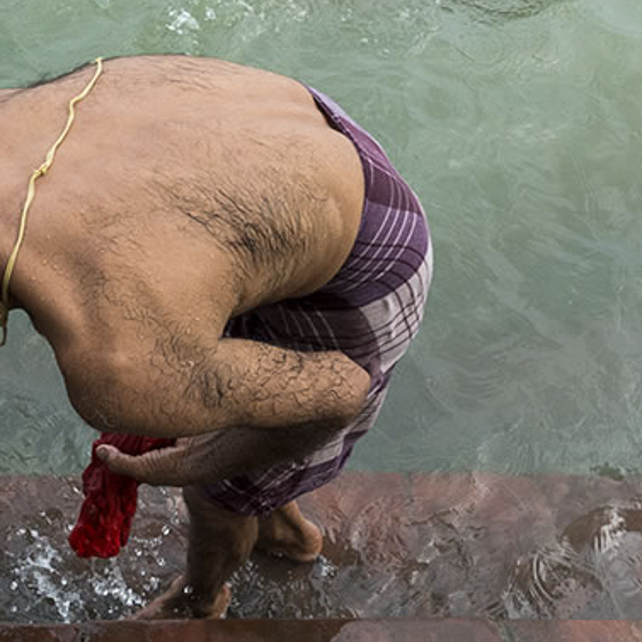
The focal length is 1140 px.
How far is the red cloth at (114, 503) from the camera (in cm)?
257.8
